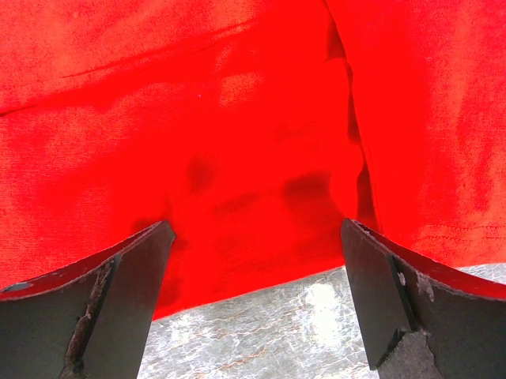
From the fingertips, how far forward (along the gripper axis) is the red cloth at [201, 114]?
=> 1.4 inches.
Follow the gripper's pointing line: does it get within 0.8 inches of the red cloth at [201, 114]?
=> No.
